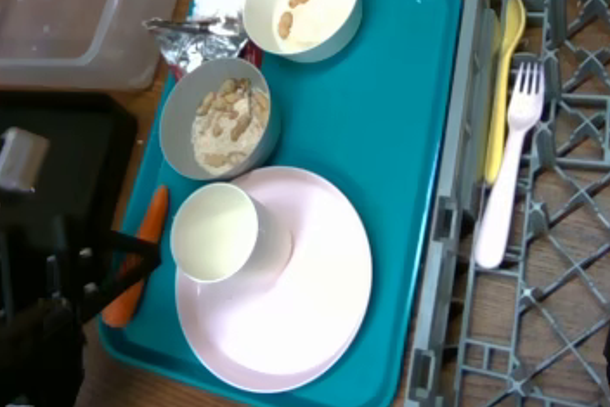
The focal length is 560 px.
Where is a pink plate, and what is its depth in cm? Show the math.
Position in the image: (269, 336)
Edges: (220, 378), (337, 190)
Span in the image = √((337 - 220)² + (378 - 190)²) = 221 px
Actual span ≈ 18.3 cm
Depth = focal length × actual span / span in the image = 560 × 18.3 / 221 = 46.4 cm
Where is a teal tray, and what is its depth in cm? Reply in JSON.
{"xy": [366, 99], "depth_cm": 51.8}
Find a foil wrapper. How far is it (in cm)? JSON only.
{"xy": [188, 49], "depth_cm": 57.3}
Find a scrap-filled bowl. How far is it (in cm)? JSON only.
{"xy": [215, 142], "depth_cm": 55.2}
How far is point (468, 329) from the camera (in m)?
0.414
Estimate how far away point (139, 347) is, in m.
0.520
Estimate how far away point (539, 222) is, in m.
0.397
